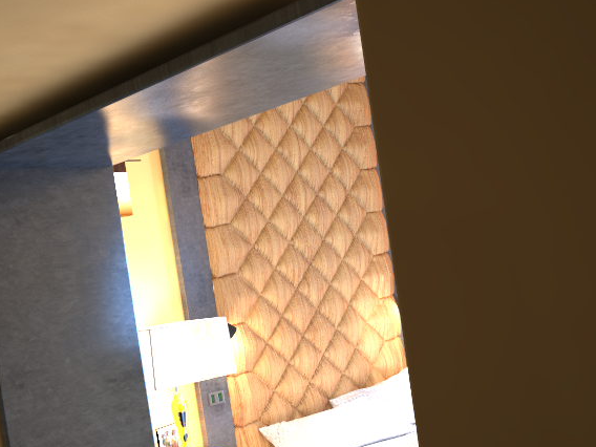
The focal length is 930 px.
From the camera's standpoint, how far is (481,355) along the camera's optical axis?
102 cm

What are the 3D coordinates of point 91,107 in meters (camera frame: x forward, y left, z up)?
(2.66, 0.57, 0.32)

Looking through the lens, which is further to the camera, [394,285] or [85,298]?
[394,285]

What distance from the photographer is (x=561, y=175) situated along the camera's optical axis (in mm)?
934

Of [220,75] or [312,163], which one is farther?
[312,163]

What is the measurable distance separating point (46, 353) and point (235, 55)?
1648mm

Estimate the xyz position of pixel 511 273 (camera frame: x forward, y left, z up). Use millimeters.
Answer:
(985, -229, -53)

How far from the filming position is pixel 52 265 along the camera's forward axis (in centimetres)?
349

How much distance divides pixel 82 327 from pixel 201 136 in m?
2.16

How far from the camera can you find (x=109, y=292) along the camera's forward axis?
363 centimetres

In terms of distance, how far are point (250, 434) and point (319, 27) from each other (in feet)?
12.1

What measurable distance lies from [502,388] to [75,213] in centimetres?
280

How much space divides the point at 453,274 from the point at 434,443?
21cm

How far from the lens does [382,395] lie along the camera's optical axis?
5.92m

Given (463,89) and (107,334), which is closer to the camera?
(463,89)

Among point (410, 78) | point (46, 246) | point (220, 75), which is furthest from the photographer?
point (46, 246)

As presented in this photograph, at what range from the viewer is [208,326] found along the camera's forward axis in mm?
4711

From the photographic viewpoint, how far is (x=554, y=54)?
93cm

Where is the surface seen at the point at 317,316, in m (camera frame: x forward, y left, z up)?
(5.88, -0.12, -0.59)

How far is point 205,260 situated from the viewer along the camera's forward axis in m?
5.41

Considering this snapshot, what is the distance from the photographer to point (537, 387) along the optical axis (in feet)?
3.18

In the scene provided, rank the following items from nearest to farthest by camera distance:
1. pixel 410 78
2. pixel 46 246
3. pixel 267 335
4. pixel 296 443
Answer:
pixel 410 78 < pixel 46 246 < pixel 296 443 < pixel 267 335

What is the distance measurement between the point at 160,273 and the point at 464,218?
4348 millimetres
